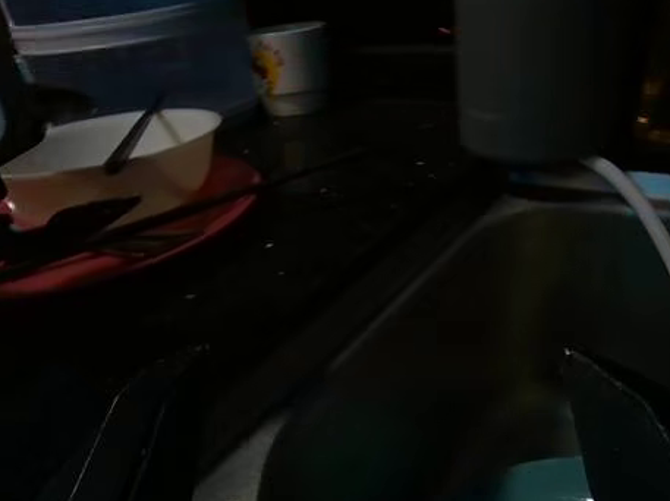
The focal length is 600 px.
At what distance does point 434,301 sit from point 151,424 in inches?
12.20

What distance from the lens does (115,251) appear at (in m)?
0.333

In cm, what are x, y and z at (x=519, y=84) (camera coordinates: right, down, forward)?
(12.4, -11.2, 39.8)

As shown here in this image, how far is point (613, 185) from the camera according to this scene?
1.349 ft

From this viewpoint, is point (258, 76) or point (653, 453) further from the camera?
point (258, 76)

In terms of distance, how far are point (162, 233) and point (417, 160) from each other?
0.671 ft

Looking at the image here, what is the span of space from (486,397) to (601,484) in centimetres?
38.3

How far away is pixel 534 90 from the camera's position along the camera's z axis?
39.6cm

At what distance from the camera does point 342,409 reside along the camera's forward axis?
303 mm

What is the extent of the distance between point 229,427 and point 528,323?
0.274 metres

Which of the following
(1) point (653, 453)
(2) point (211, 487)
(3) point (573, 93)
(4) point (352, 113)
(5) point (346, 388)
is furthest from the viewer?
(4) point (352, 113)

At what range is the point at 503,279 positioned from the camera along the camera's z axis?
425mm

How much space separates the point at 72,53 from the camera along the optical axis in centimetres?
55.6

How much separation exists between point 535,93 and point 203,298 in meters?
0.259

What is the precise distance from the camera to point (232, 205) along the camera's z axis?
37.1cm

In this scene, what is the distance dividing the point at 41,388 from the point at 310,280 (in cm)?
13.3

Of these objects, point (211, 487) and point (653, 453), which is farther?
point (211, 487)

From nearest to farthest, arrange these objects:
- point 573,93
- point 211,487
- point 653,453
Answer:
1. point 653,453
2. point 211,487
3. point 573,93

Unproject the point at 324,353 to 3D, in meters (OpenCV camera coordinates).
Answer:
(-0.005, 0.052, 0.297)

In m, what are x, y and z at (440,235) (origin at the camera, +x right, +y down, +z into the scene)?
(0.070, -0.010, 0.391)

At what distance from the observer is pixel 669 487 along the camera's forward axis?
72mm

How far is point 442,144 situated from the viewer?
48.3 centimetres
